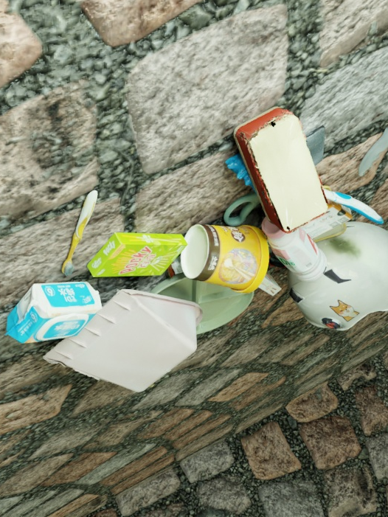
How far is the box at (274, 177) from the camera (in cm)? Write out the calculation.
Opposite edges: (260, 115), (306, 224)
Real span ≈ 16.9 cm
Span in pixels = √((306 - 260)² + (224 - 115)²) = 118 px
Focal length ≈ 680 px
Depth = focal length × real span / span in pixels = 680 × 16.9 / 118 = 97.4 cm
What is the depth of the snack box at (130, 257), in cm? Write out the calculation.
Opposite edges: (95, 255), (181, 253)
Real span ≈ 14.0 cm
Span in pixels = √((181 - 95)² + (255 - 253)²) = 86 px
Depth = focal length × real span / span in pixels = 680 × 14.0 / 86 = 110.7 cm
